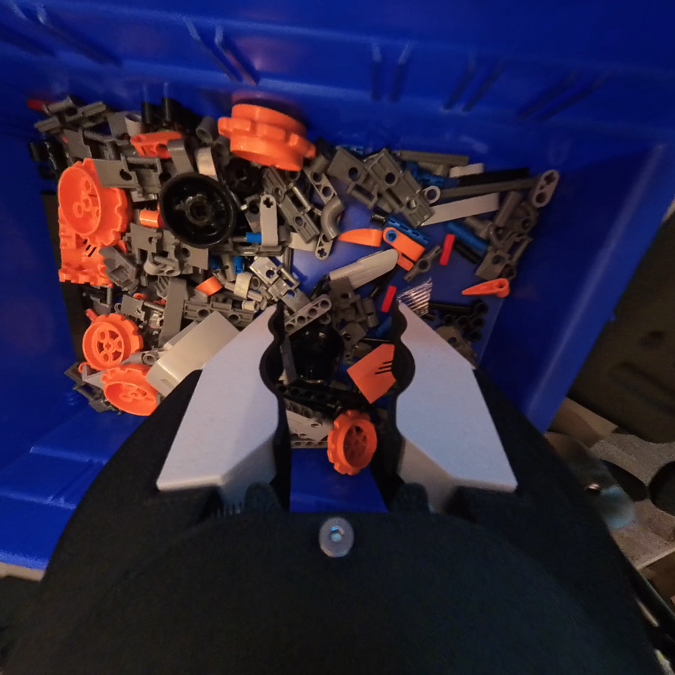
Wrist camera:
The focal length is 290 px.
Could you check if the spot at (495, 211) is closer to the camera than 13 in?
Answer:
yes
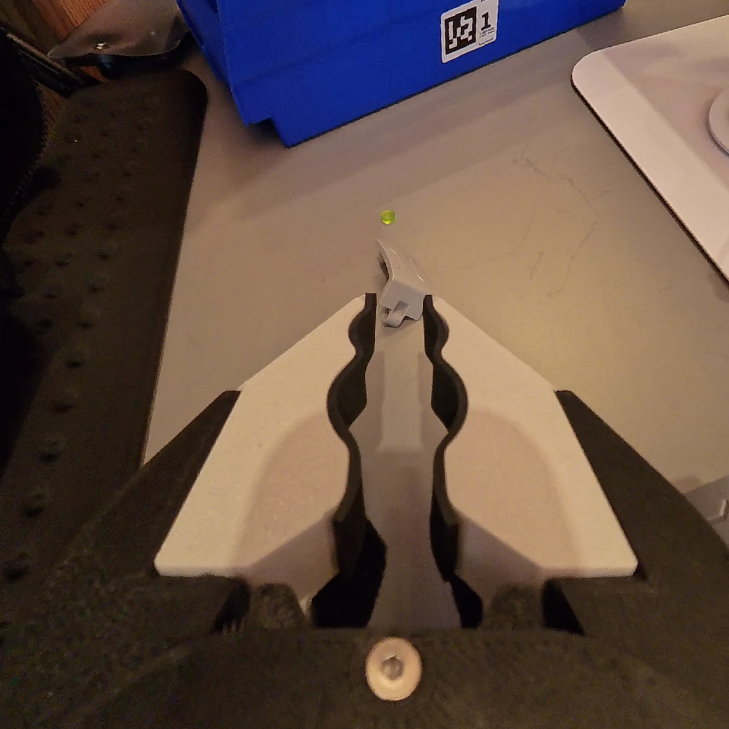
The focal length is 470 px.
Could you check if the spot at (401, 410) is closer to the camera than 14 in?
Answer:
yes
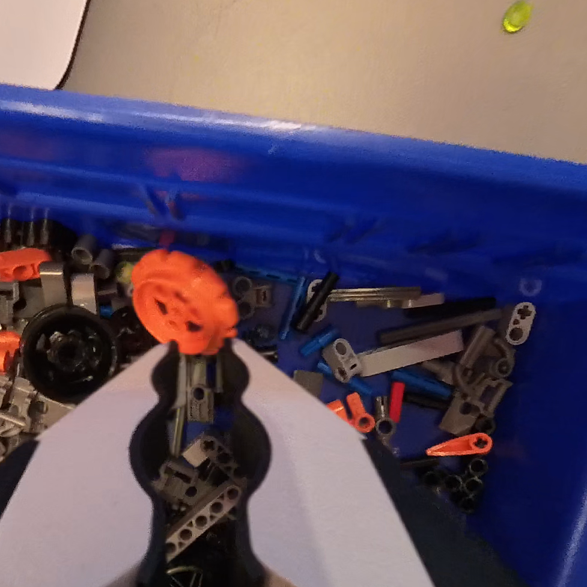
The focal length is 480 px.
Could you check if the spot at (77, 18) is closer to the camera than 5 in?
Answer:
no
